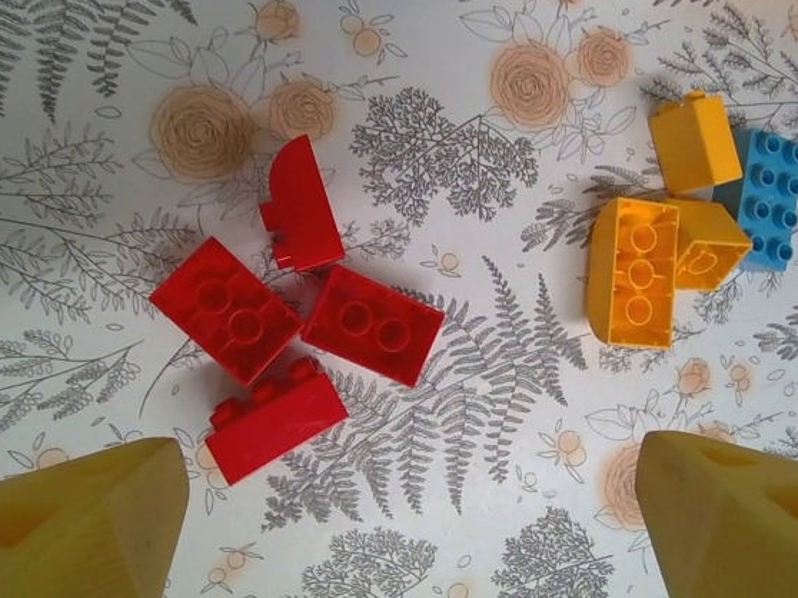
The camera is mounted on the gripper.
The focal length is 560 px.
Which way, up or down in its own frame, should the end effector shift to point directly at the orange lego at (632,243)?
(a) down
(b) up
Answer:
a
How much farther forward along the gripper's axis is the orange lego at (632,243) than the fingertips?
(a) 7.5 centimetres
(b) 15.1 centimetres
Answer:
b
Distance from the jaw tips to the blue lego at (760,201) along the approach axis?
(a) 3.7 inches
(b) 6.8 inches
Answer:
b
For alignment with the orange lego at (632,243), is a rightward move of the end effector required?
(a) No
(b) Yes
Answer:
b
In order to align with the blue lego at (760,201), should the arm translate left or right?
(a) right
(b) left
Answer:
a
